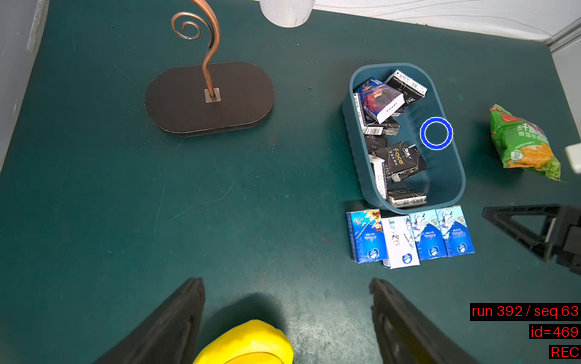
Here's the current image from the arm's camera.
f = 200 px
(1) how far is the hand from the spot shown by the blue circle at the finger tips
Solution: About 37.9 cm from the spot shown by the blue circle.
